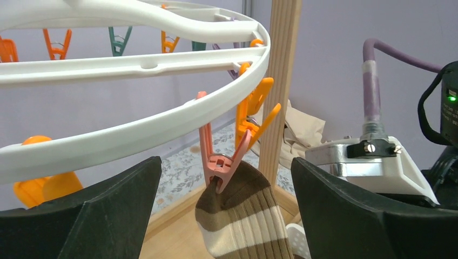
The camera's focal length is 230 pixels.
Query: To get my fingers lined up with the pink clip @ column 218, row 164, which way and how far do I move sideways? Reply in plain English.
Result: The lateral offset of the pink clip @ column 218, row 164 from the gripper fingertips is 0.2 inches left.
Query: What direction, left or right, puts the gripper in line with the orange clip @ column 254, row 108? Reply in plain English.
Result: To center on the orange clip @ column 254, row 108, the arm must translate right.
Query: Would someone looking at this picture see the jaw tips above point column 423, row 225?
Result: Yes.
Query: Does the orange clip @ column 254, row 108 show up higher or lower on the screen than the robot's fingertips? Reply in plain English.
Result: The orange clip @ column 254, row 108 is higher in the photo.
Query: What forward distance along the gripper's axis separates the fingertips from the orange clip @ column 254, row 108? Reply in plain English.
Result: The remaining forward travel before the fingers are even with the orange clip @ column 254, row 108 is 2.3 inches.
